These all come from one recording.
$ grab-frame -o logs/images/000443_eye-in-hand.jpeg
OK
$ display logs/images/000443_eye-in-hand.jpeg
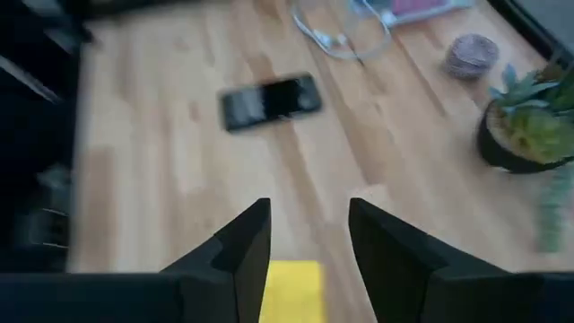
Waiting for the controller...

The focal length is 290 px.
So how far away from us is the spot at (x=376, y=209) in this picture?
Roughly 9.3 centimetres
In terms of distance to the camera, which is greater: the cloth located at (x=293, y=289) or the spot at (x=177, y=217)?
The spot at (x=177, y=217)
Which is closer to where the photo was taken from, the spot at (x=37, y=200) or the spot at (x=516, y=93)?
The spot at (x=516, y=93)
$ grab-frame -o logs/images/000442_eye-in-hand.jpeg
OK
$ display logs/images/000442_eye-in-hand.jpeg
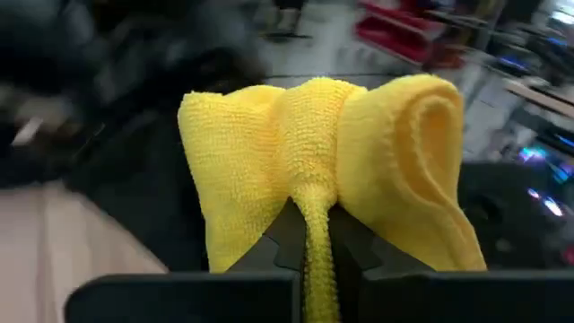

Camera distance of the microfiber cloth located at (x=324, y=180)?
Roughly 9.4 centimetres
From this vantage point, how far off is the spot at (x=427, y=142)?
Roughly 9.4 centimetres
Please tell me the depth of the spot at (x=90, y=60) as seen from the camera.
Roughly 12.1 centimetres
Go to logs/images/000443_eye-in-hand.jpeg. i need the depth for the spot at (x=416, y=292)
Roughly 6.3 centimetres
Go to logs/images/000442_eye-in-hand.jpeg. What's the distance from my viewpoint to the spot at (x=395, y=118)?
Roughly 8.6 centimetres
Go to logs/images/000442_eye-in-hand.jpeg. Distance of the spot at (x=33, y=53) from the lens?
Roughly 11.3 centimetres
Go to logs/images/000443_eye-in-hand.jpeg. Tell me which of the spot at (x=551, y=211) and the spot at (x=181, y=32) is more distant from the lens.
The spot at (x=181, y=32)
